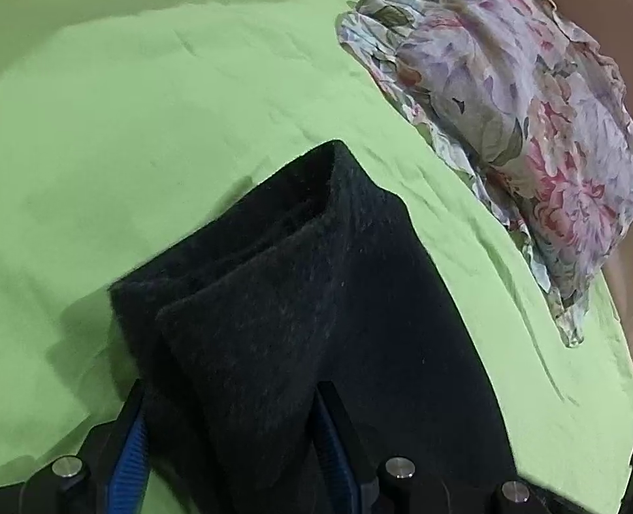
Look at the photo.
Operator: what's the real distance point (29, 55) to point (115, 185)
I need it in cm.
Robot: 8
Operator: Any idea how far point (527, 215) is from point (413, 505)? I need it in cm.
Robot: 44
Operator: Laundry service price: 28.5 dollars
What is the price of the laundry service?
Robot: 28.5 dollars
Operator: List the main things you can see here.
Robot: Black cloth, green sheet, floral pillow, gripper fingers
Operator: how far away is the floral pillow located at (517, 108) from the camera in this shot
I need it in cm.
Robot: 37
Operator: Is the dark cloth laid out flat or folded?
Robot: Folded
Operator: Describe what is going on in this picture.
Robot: A gripper with black and blue fingers is at a piece of black fabric that lies on a light green sheet. A pillow with a ruffled edge and a pink and purple flower print rests at the upper right.
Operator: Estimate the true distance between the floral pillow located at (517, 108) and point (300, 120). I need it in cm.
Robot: 27
